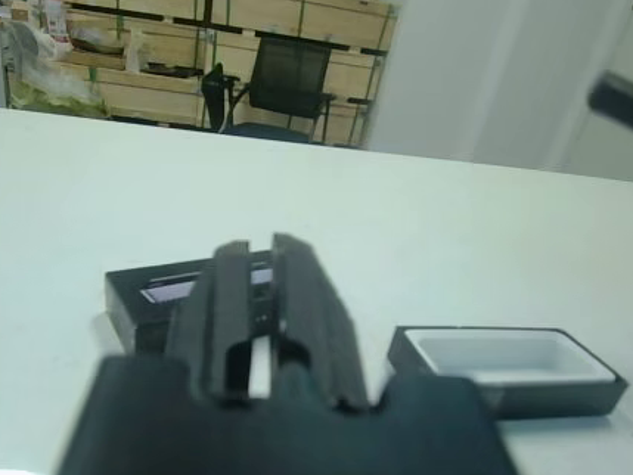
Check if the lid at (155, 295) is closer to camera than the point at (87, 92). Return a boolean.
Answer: True
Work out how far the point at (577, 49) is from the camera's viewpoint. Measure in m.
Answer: Approx. 2.68 m.
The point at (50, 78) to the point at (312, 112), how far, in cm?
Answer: Approx. 132 cm.
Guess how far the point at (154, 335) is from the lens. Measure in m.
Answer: Approx. 0.19 m.
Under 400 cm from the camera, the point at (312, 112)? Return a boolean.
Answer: True
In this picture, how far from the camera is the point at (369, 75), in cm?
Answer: Approx. 274 cm.
